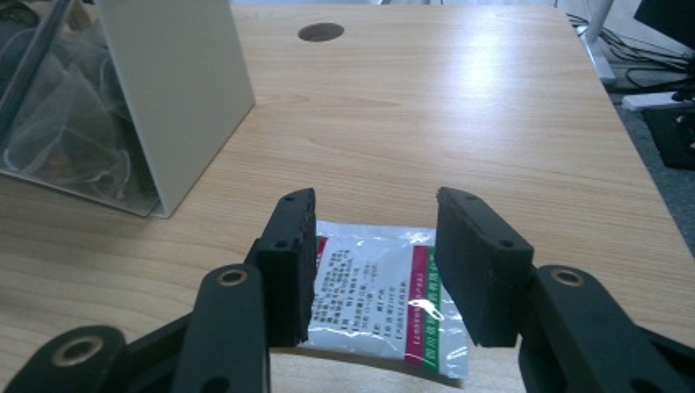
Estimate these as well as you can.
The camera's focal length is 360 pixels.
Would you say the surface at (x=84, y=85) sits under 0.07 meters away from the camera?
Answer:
Nope
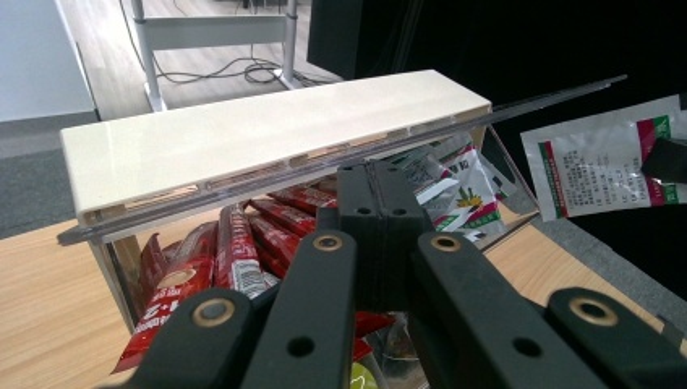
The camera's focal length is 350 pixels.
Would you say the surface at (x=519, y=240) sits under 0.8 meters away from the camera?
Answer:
Yep
